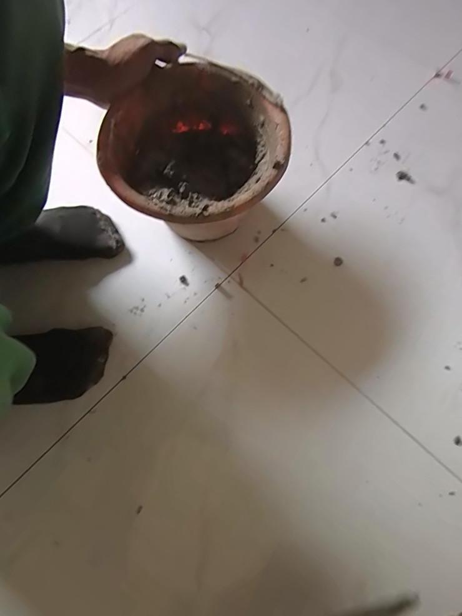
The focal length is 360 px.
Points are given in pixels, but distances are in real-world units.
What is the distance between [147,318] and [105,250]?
0.442 feet

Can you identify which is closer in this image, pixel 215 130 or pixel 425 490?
pixel 425 490

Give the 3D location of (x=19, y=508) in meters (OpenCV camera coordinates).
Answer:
(-0.309, 0.294, 0.521)

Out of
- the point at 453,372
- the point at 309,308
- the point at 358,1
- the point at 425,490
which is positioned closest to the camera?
the point at 425,490

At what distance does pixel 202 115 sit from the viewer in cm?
57.7

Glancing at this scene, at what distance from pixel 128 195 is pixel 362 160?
0.463 metres

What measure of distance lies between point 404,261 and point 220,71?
421 millimetres

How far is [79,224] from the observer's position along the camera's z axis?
0.593 meters

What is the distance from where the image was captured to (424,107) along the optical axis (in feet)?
2.357

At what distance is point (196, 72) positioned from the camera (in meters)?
0.535

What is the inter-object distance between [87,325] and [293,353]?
12.93 inches

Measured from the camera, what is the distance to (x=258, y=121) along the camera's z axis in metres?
0.544

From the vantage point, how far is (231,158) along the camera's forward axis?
23.07 inches

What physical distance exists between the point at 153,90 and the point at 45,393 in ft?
1.624

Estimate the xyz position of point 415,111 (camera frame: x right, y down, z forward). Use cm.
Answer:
(37.3, -39.7, 72.0)

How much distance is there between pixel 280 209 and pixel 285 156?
0.516 ft

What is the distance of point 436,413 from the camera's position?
536 millimetres

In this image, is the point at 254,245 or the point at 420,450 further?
the point at 254,245

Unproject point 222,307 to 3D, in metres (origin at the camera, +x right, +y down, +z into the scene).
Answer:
(-0.014, -0.002, 0.581)

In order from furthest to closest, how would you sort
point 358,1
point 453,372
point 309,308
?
1. point 358,1
2. point 309,308
3. point 453,372

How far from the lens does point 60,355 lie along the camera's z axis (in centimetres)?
53.9

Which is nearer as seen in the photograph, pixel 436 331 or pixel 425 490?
pixel 425 490

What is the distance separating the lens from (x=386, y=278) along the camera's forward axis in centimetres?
61.1
